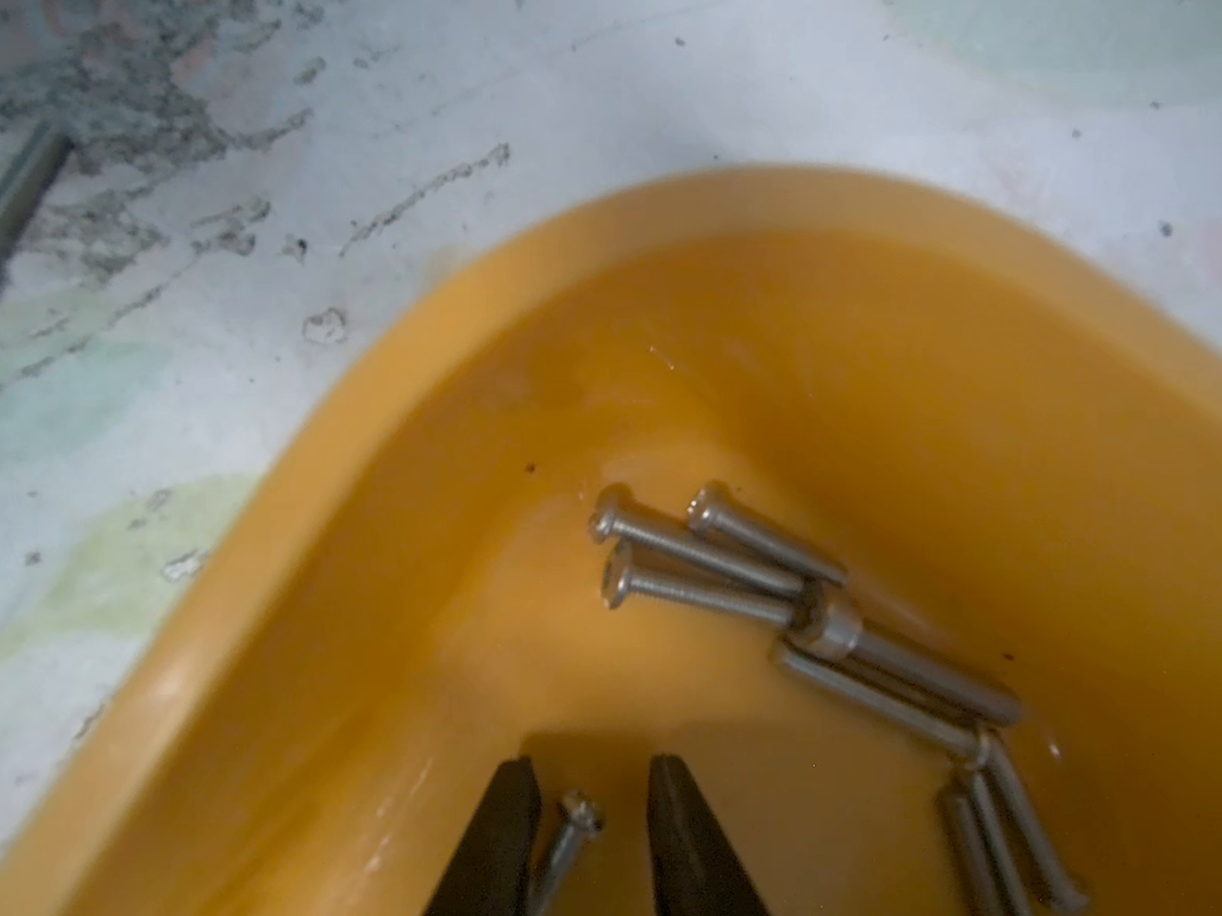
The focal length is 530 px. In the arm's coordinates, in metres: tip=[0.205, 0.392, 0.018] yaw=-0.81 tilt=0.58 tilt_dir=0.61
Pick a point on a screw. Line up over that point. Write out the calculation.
Screw: pixel (620, 519)
Going straight down, the gripper lands at: (581, 776)
Error right in the picture ~ 0.007 m
Error up in the picture ~ 0.045 m
Picture right, in the arm's axes = (cos(yaw), sin(yaw)) = (cos(-0.81), sin(-0.81)) = (0.689, -0.724)
Picture up, in the arm's axes = (-sin(yaw), cos(yaw)) = (0.724, 0.689)
Move = error right * picture right + error up * picture up = 0.007 * (0.689, -0.724) + 0.045 * (0.724, 0.689) = (0.037, 0.026) m
Target = tip + move = (0.205, 0.392) + (0.037, 0.026) = (0.242, 0.418) m
Length of the move = sqrt(0.037**2 + 0.026**2) = 0.045 m
Lined up before the move (within 0.02 m)? 0.045 >= 0.02, so no
